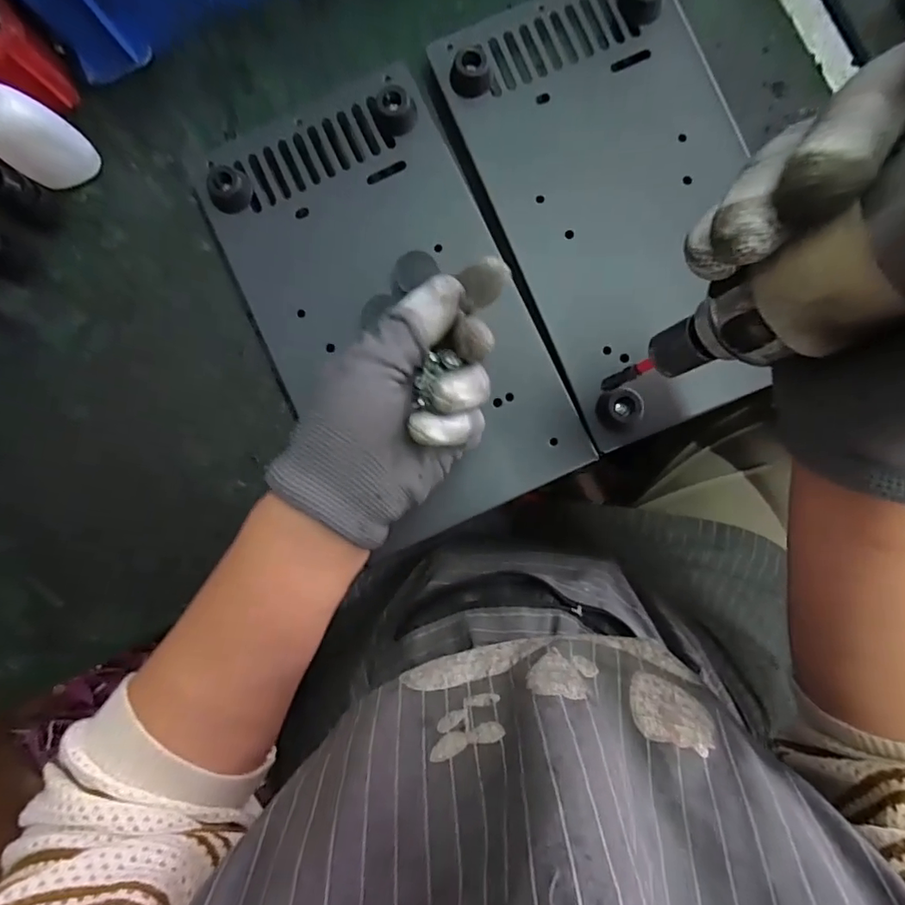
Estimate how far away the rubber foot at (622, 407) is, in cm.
30.2
